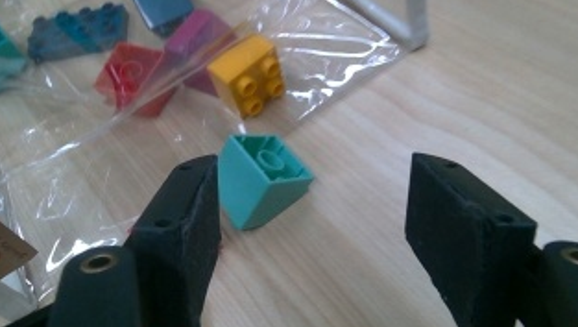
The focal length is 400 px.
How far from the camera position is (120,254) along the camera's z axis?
0.222 feet

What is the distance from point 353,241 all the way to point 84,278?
13.2 centimetres

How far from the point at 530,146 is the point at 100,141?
0.728 feet

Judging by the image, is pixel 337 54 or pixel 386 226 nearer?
pixel 386 226

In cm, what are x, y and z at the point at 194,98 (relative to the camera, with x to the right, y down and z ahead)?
(-5.4, -3.7, 22.9)

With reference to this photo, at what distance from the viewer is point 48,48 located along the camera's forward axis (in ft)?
0.834

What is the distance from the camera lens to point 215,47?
207mm

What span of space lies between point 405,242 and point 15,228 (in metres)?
0.194

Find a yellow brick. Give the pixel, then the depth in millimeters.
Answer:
[248,74], 194 millimeters

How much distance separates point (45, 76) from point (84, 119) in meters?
0.052

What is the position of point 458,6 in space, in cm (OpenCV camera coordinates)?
(10.0, -9.2, 23.5)

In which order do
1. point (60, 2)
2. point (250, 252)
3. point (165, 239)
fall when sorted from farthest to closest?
point (60, 2)
point (250, 252)
point (165, 239)

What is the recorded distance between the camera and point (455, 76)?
213 mm

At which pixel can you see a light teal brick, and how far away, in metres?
(264, 180), 0.164 metres

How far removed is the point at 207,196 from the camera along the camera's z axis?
89mm

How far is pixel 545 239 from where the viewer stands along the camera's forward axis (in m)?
0.169

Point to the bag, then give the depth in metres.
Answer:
(76, 163), 0.218 metres

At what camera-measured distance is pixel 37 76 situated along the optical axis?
0.254 m

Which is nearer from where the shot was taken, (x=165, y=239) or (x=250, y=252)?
(x=165, y=239)

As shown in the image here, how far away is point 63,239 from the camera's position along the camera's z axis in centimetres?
19.7
